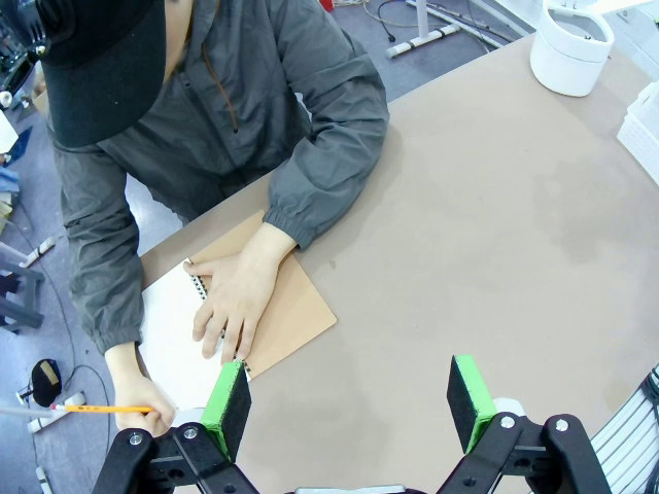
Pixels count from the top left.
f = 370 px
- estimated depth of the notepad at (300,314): 19.2 inches
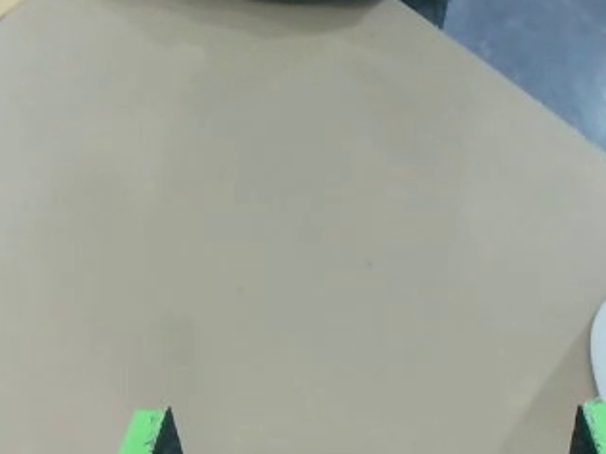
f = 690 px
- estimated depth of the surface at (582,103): 62.6 inches
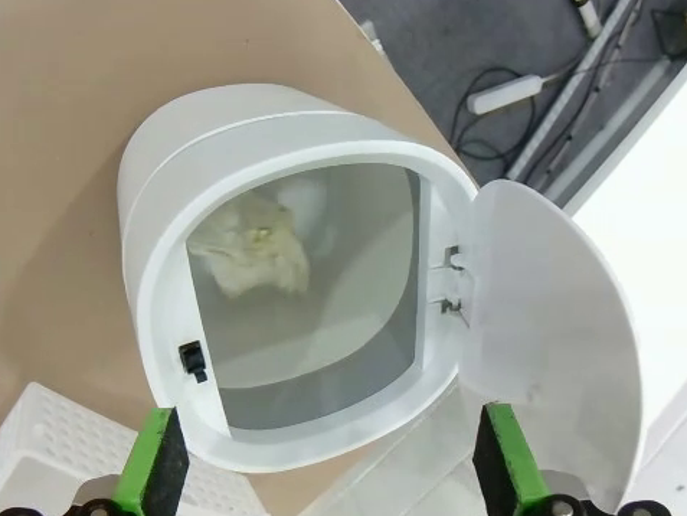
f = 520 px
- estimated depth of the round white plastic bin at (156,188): 6.3 inches
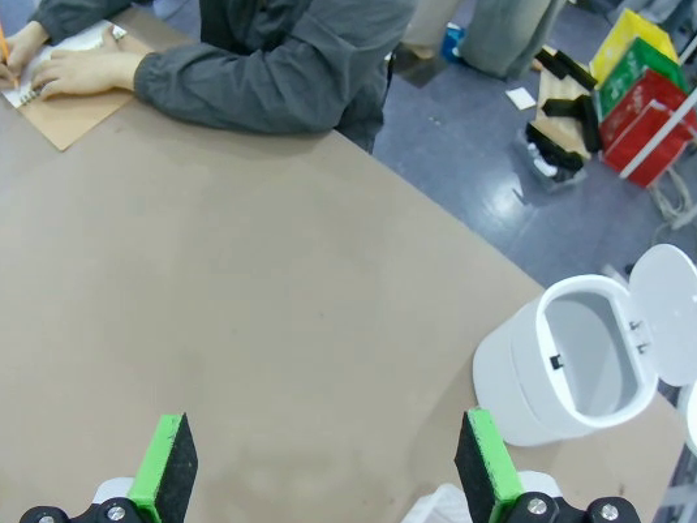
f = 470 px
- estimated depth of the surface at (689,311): 11.6 inches
